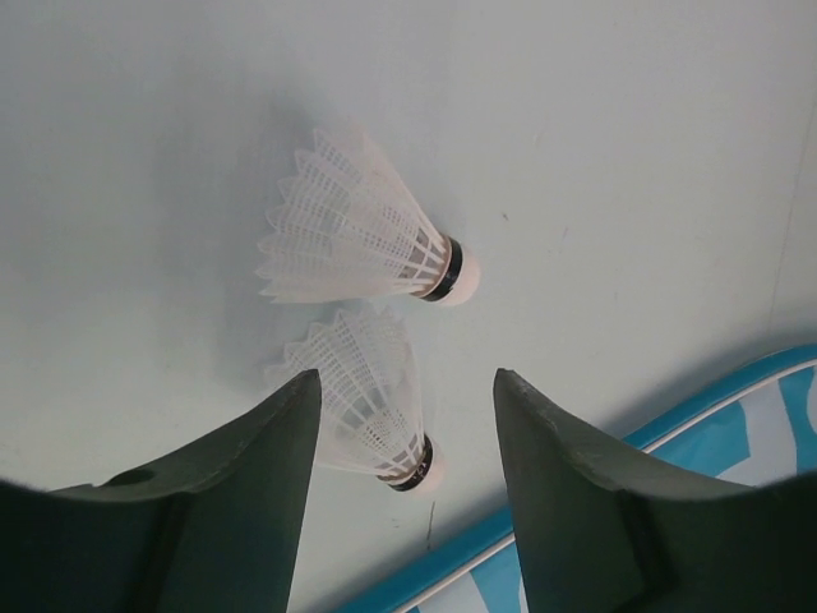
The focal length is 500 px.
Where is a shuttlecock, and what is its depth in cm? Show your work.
Position in the image: (352, 236)
Edge pixels: (367, 297), (370, 141)
Span in pixels = √((370 − 367)² + (297 − 141)²) = 156 px
True span ≈ 6.1 cm
Depth = focal length × true span / span in pixels = 500 × 6.1 / 156 = 19.6 cm
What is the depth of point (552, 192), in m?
0.223
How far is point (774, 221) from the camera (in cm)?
27.0
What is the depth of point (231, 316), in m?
0.190
